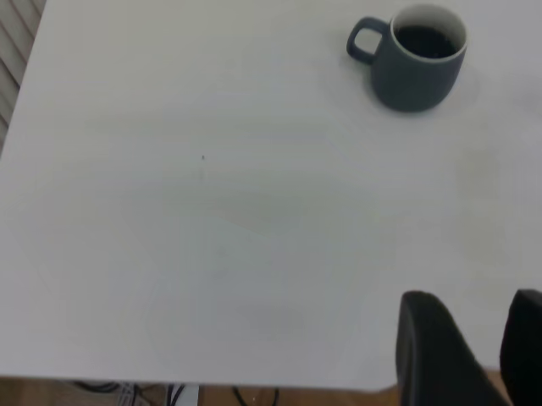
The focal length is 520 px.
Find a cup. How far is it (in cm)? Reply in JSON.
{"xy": [417, 61], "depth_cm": 52.4}
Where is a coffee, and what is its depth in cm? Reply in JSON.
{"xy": [424, 41], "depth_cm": 58.2}
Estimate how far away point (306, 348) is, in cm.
48.8
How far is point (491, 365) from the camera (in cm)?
48.4
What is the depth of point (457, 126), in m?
0.588
